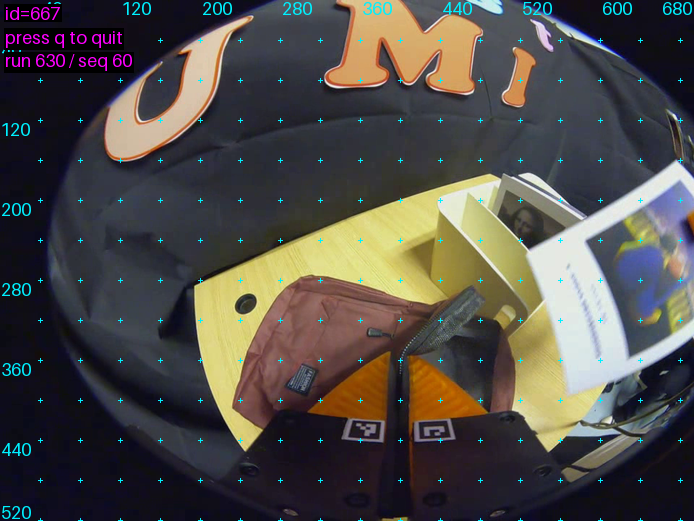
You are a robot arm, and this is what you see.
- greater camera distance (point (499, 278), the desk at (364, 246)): The desk at (364, 246).
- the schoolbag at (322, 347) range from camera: 30.4 cm.
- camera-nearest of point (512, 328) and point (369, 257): Point (512, 328).
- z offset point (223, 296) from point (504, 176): 18.6 cm.
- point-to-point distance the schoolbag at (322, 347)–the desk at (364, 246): 30.6 cm.
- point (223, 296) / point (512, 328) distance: 57.2 cm.
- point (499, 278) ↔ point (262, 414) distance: 37.6 cm.
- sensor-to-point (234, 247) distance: 48.2 cm.
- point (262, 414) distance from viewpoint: 22.1 cm.
